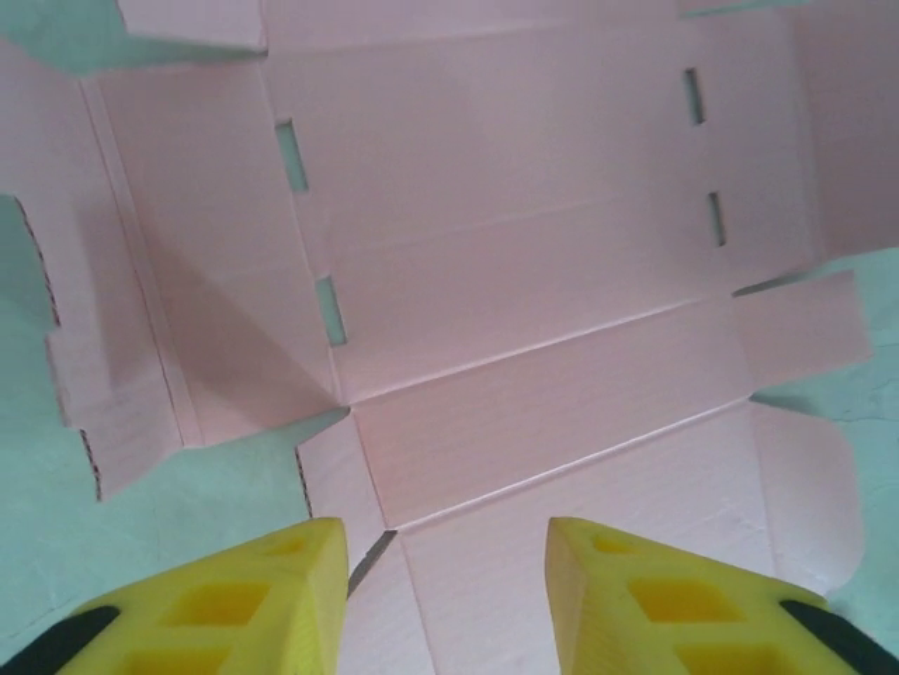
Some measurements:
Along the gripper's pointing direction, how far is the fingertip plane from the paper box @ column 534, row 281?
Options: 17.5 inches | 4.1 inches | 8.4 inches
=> 4.1 inches
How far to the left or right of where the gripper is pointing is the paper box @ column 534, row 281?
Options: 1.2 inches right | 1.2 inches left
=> 1.2 inches right
